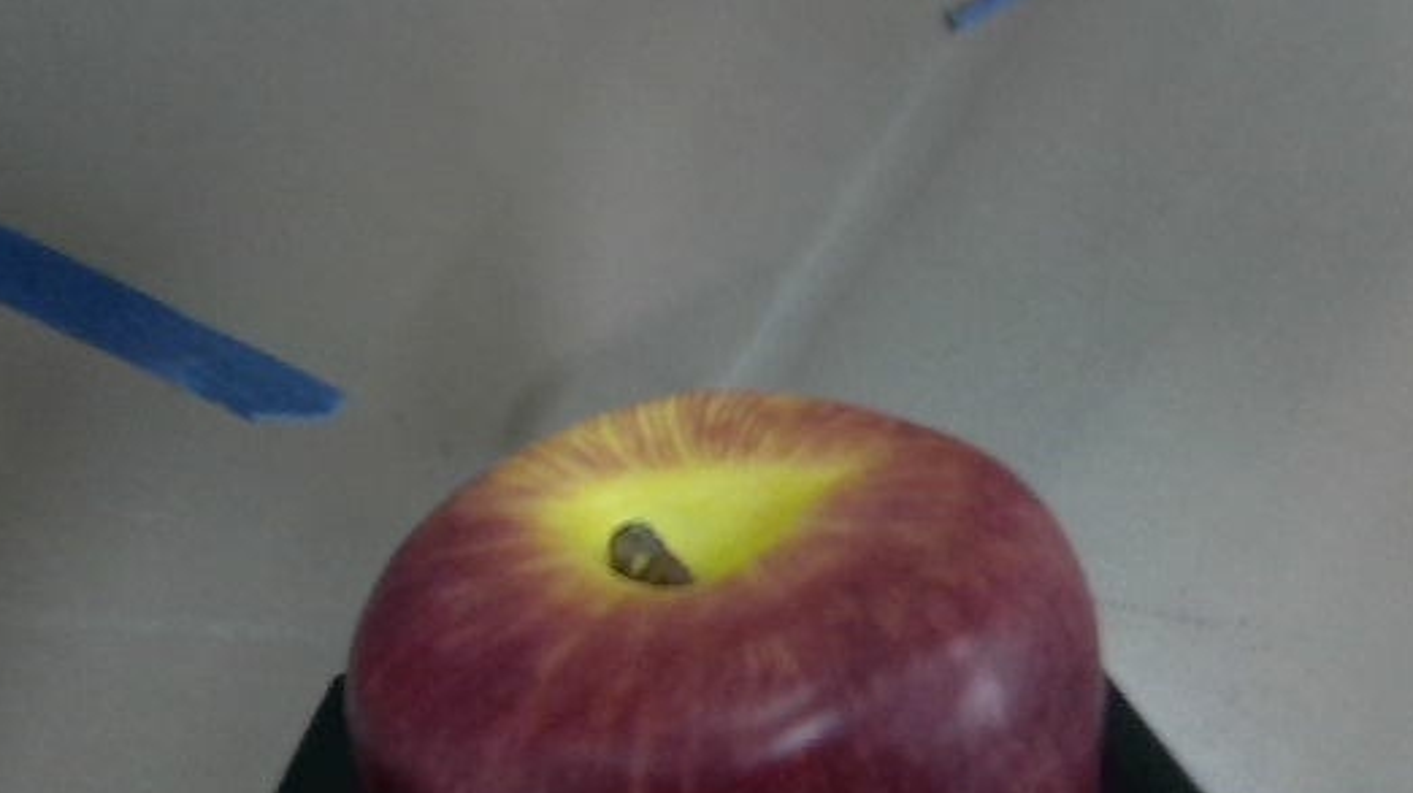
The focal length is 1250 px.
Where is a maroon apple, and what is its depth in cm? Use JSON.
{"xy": [734, 648], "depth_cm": 11.9}
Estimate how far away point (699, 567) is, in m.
0.133
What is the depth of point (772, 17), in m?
0.186
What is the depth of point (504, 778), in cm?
11.5
